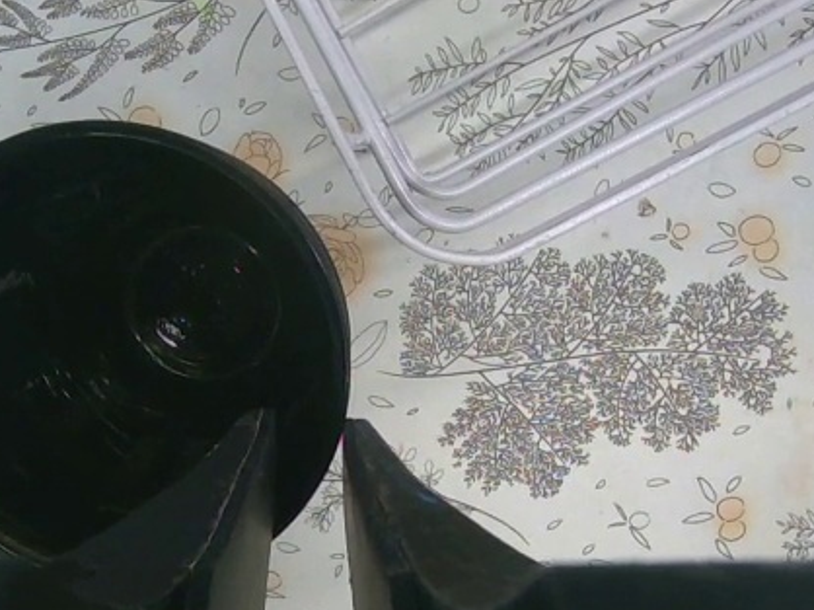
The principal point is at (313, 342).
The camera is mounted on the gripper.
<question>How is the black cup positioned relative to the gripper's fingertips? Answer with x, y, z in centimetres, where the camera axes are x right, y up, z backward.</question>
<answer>(-5.5, 3.2, -5.9)</answer>
